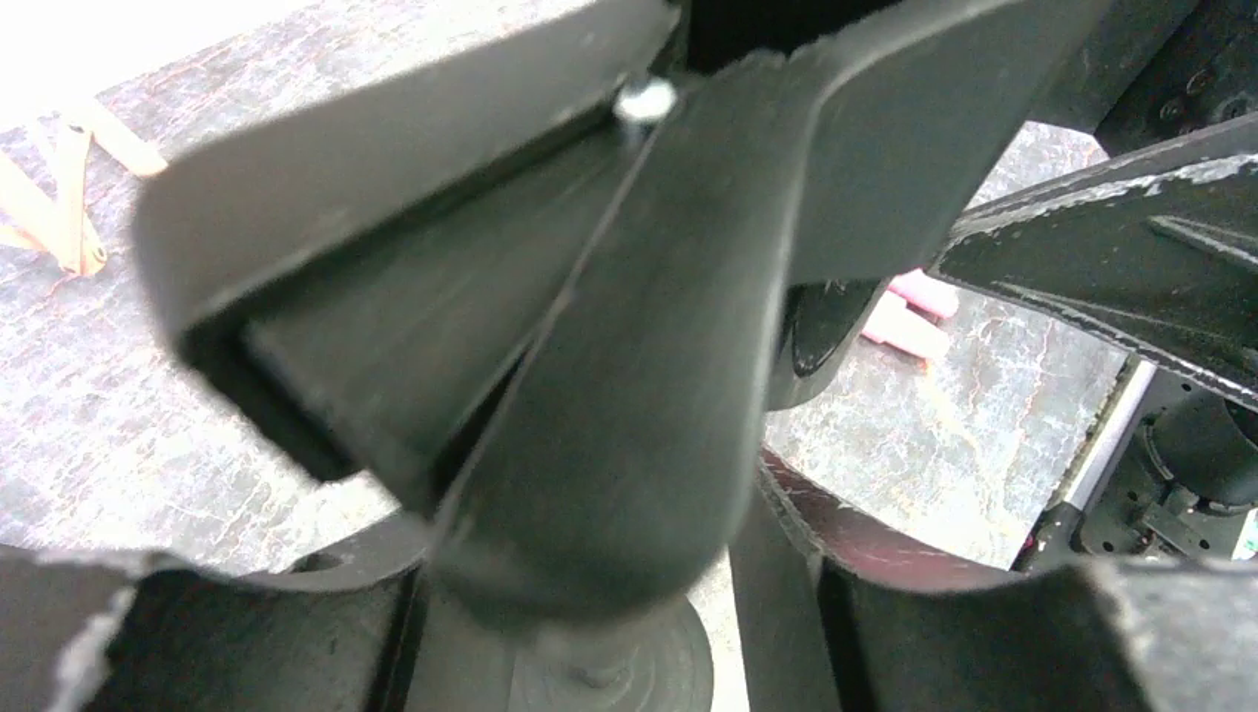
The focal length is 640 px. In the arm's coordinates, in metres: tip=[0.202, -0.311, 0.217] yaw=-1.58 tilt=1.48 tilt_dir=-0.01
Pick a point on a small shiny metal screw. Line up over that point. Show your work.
Small shiny metal screw: at (649, 97)
Spot straight below the gripper: (609, 623)
Gap right in the image ≈ -0.003 m
Gap up in the image ≈ -0.014 m (as if seen from straight overhead; perspective puts the point's pixel above the landing spot)
Image right, in the arm's axes = (cos(yaw), sin(yaw)) = (cos(-1.58), sin(-1.58)) = (-0.009, -1.000)
Image up, in the arm's axes = (-sin(yaw), cos(yaw)) = (1.000, -0.009)
Move = gap right × image right + gap up × image up = -0.003 × (-0.009, -1.000) + (-0.014) × (1.000, -0.009) = (-0.014, 0.003) m
Goal = tip + move = (0.202, -0.311) + (-0.014, 0.003) = (0.188, -0.308) m
Length of the move = √((-0.014)² + 0.003²) = 0.014 m
Lined up before the move (within 0.02 m)? 0.014 < 0.02, so yes
